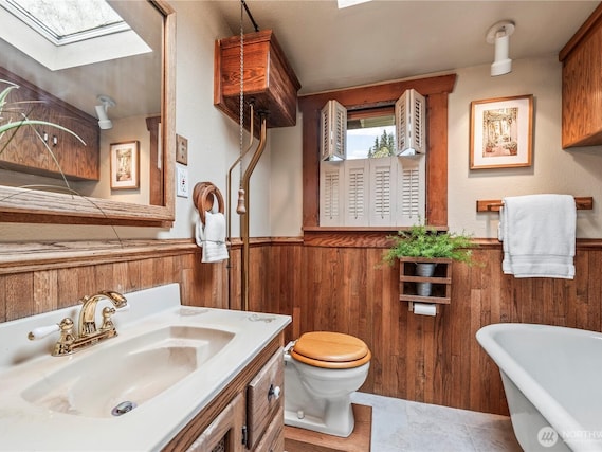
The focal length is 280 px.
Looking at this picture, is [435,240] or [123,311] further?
[435,240]

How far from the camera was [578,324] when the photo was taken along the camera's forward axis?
5.43 feet

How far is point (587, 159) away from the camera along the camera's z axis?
165 centimetres

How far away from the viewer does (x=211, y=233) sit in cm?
119

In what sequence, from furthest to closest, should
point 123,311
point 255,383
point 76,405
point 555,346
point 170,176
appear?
point 555,346
point 170,176
point 123,311
point 255,383
point 76,405

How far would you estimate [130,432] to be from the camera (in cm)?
38

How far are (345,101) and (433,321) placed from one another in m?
1.61

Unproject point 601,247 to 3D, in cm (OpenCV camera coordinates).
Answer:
(170, 12, 162)

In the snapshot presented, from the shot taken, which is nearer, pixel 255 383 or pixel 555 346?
pixel 255 383

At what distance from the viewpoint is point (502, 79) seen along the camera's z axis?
1771 mm

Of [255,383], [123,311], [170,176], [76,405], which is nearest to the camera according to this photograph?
[76,405]

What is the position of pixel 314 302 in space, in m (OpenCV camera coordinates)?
(0.10, 0.56, 2.05)

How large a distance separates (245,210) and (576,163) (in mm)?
1924

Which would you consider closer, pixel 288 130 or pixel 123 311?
pixel 123 311

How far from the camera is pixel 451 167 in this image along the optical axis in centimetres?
184

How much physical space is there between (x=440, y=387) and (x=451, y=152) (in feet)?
4.96

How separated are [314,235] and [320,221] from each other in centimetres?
11

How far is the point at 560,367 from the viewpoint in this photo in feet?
4.88

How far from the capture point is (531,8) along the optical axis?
136cm

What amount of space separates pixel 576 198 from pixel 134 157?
2.26 metres

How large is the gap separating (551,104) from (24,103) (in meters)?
2.43

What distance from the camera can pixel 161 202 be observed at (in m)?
1.00

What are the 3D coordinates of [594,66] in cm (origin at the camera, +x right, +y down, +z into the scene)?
(144, -79, 140)
